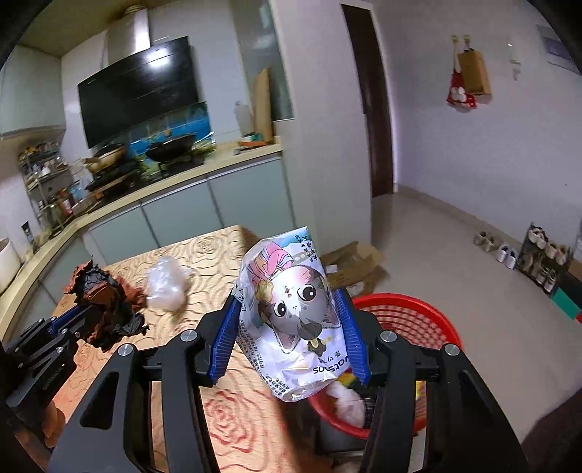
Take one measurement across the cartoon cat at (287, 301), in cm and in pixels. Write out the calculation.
Real size ≈ 3.5 cm
Edges: (258, 311), (328, 288)
Size in pixels = √((328 - 258)² + (311 - 288)²) = 74 px
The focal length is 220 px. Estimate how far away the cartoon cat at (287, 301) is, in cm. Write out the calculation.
Depth = focal length × real size / size in pixels = 220 × 3.5 / 74 = 10.4 cm
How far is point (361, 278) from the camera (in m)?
1.03
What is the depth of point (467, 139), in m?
1.19
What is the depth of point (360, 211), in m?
1.05
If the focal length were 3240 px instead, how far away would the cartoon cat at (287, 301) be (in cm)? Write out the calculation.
Depth = focal length × real size / size in pixels = 3240 × 3.5 / 74 = 153.2 cm
